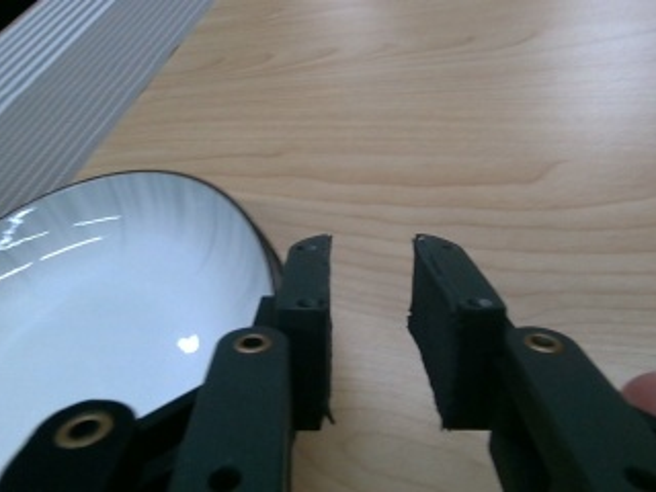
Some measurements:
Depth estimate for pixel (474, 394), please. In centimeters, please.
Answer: 7.8 centimeters
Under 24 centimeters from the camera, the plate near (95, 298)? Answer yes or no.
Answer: Yes
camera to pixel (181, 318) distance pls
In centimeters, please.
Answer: 17.1 centimeters
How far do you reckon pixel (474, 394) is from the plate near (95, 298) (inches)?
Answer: 6.5 inches
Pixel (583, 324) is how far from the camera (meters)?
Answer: 0.143 meters
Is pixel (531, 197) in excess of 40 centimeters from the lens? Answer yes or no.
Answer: No
